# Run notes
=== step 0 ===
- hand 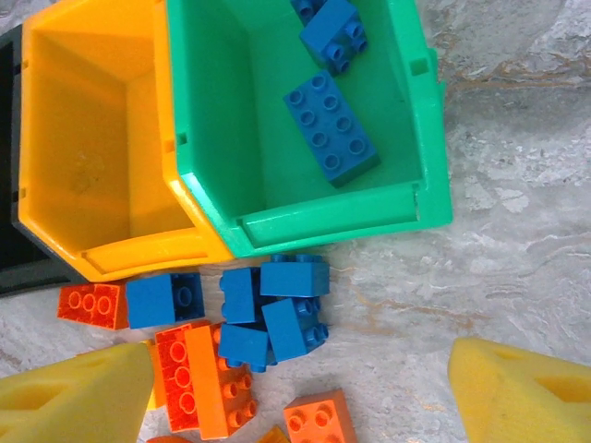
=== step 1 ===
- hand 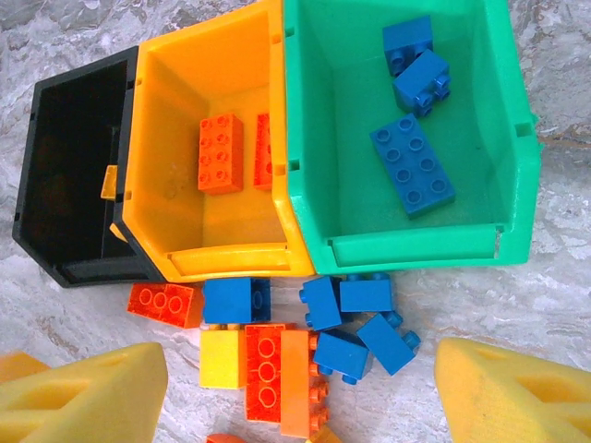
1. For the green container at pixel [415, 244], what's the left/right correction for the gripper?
right: 0.067 m
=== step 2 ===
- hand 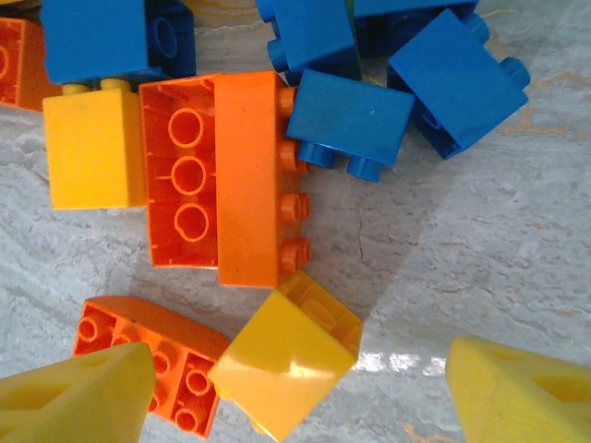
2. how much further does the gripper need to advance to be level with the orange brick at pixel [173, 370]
roughly 0.026 m
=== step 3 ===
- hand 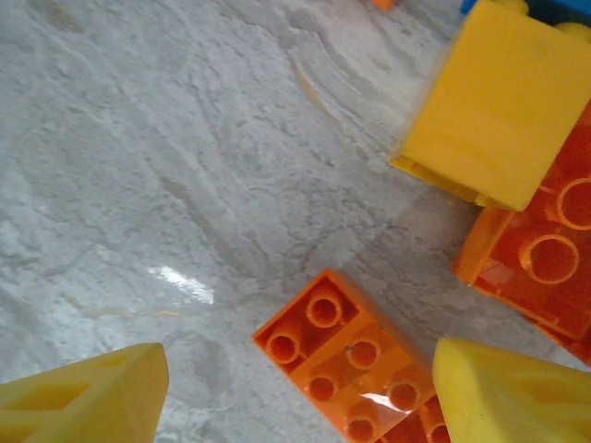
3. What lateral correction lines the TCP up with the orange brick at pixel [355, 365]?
right: 0.015 m
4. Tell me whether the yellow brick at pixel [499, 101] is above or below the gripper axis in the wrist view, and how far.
up: 0.062 m
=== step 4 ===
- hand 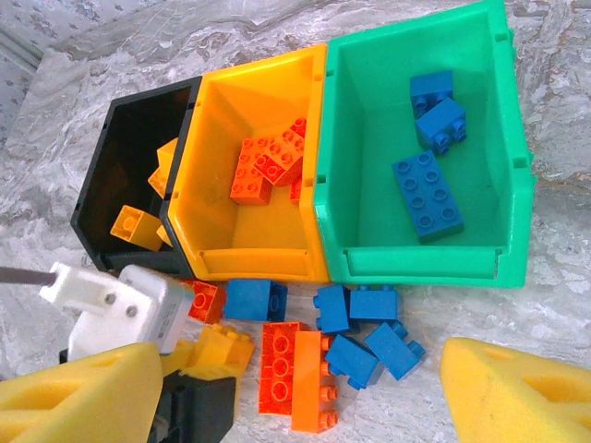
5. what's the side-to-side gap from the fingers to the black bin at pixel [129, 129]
left: 0.180 m
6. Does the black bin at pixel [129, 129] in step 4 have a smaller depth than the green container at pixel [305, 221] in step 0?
no
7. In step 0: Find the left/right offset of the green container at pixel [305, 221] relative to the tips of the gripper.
right: 0.004 m
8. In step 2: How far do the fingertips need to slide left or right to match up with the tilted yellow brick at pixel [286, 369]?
left: 0.004 m
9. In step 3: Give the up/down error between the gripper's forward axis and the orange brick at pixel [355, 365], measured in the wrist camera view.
down: 0.006 m
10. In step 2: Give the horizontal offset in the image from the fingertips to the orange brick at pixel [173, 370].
left: 0.046 m
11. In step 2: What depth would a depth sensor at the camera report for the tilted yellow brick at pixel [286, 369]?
roughly 0.108 m
